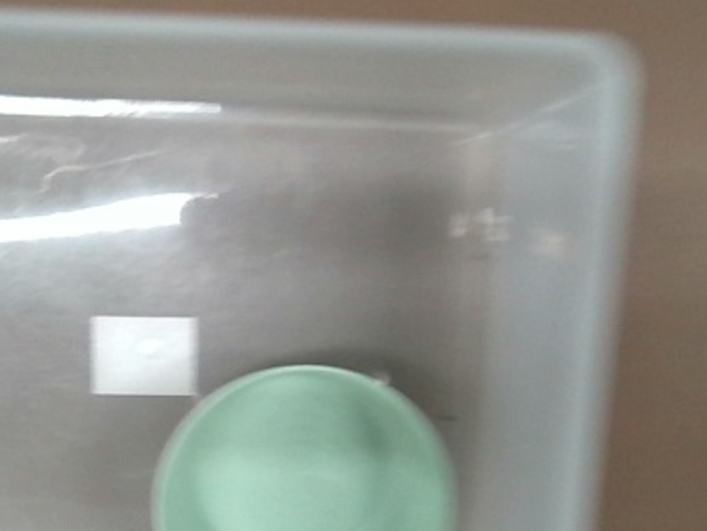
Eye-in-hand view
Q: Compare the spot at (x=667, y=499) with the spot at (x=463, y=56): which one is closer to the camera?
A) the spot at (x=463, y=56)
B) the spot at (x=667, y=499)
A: A
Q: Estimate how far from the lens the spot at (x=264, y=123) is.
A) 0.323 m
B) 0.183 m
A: A
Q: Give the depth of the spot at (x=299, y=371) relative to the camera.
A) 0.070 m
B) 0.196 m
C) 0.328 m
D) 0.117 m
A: C
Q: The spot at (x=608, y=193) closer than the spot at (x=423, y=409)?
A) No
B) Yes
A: B
